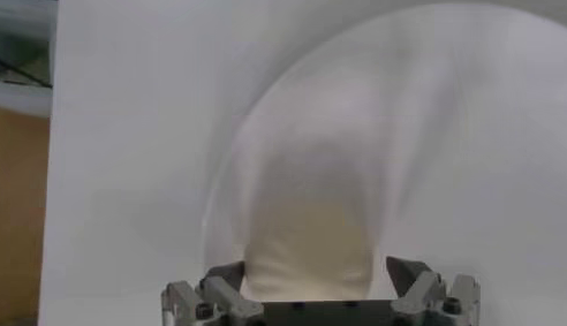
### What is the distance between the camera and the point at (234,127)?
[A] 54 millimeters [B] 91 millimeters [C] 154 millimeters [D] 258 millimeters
D

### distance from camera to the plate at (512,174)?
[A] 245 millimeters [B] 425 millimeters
A

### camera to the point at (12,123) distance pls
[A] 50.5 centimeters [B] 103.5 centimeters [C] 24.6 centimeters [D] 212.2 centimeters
B

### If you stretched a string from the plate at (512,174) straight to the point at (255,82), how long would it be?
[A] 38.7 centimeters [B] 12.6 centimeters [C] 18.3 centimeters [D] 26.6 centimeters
C

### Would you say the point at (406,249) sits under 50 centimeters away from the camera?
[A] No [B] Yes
B

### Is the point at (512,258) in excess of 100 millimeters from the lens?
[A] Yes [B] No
A

